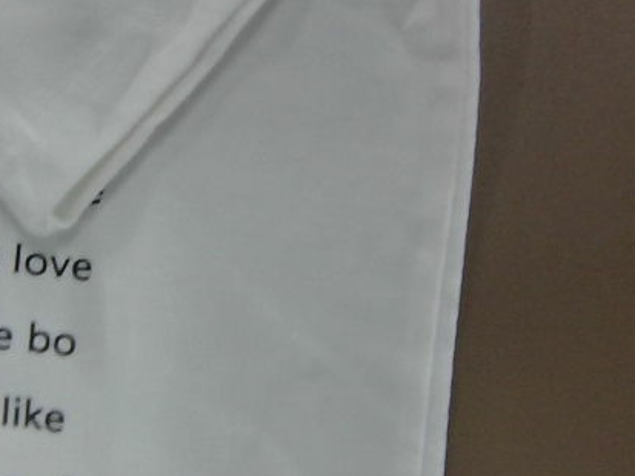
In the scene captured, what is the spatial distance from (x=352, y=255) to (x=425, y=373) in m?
0.04

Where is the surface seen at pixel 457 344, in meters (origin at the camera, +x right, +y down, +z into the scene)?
(0.038, 0.030, 0.202)

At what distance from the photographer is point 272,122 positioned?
19.9 cm

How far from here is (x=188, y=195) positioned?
20.0 centimetres

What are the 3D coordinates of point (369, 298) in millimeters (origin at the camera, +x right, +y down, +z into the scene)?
(14, 17, 200)

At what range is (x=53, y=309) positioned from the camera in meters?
0.20

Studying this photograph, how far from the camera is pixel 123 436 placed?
201mm

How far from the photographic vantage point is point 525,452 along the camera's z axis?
0.665ft

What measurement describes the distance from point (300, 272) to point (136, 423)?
64mm

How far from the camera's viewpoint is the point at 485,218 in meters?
0.20

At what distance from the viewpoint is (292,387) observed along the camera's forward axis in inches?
7.90

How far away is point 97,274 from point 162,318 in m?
0.02

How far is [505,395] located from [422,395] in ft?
0.07

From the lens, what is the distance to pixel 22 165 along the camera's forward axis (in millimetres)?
196

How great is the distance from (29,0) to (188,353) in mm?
111

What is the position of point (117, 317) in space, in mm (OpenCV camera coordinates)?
(-57, 23, 200)

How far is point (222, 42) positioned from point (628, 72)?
0.361ft

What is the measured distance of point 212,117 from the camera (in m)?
0.20
